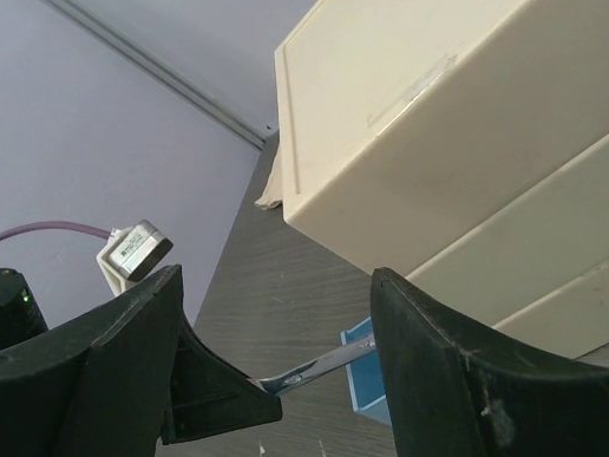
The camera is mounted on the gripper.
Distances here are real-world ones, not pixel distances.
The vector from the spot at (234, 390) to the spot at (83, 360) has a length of 27.6 cm.
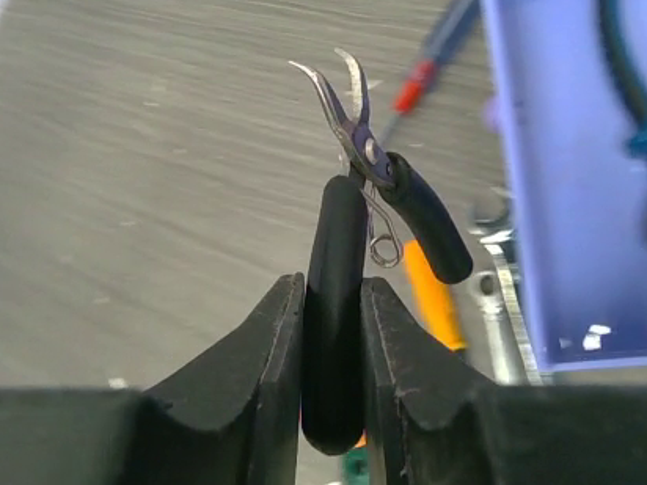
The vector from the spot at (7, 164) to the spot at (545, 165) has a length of 49.7 cm.
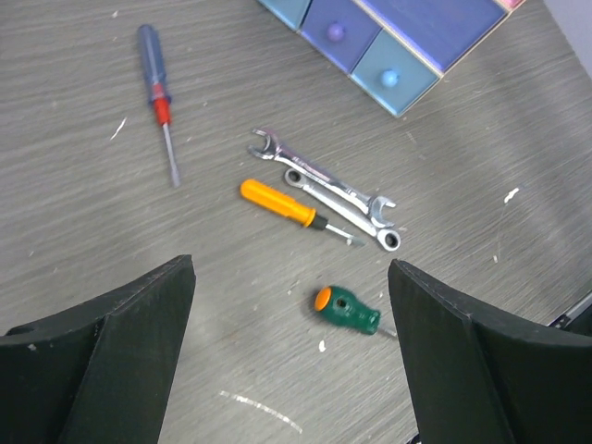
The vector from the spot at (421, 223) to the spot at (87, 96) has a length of 35.4 cm.
